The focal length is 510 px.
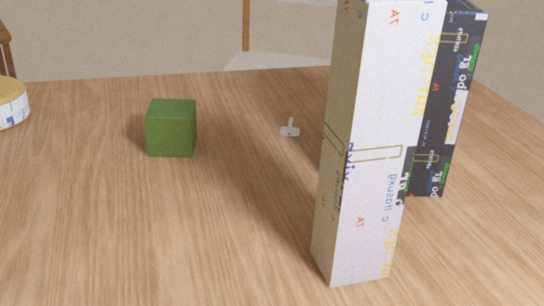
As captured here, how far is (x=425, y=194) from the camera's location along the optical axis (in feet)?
1.501

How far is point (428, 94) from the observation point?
40.9cm

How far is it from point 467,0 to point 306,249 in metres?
0.236

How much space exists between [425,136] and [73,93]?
41.5 cm

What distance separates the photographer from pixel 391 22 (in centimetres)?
26.7

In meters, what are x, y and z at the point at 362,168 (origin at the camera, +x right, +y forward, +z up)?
(0.054, 0.311, -0.009)

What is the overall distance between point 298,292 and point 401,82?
0.159m

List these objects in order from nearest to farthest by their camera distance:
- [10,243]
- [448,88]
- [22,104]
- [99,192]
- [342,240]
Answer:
1. [342,240]
2. [10,243]
3. [448,88]
4. [99,192]
5. [22,104]

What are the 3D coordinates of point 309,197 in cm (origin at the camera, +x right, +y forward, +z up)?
(3.3, 45.1, -3.9)

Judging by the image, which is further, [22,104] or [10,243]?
[22,104]

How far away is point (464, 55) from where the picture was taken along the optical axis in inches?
15.47

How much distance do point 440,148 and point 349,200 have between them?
0.151 meters

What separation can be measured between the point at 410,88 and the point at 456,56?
0.410 ft

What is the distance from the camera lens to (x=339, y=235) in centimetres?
33.3

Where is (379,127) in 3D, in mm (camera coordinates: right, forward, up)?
(63, 299, 15)

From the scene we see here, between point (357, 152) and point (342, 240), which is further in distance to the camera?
point (342, 240)

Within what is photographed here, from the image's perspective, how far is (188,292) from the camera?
34.7cm

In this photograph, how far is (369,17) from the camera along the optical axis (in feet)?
0.860

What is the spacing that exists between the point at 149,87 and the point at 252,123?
160 mm

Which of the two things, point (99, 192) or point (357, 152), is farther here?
point (99, 192)

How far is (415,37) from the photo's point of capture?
0.905ft

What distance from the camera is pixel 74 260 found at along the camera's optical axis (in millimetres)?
369

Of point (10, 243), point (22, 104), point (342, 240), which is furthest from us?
point (22, 104)
